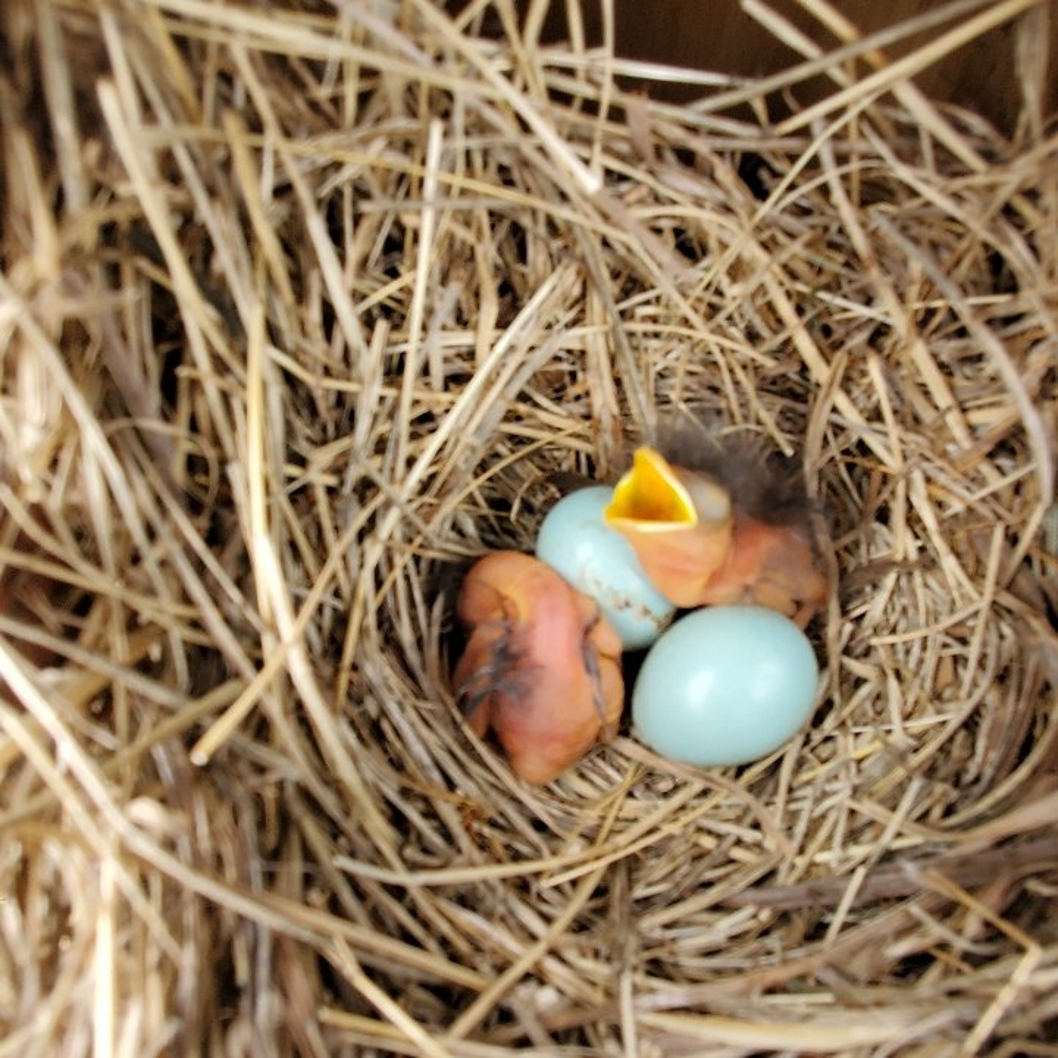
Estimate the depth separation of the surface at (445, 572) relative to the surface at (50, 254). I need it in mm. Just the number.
41
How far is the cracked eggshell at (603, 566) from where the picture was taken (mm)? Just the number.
181
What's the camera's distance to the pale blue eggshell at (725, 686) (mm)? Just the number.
172
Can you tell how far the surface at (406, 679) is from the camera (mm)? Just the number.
177
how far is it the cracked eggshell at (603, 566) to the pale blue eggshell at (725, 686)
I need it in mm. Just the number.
20
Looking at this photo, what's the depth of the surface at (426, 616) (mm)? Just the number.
183
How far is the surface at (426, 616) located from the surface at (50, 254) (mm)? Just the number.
61
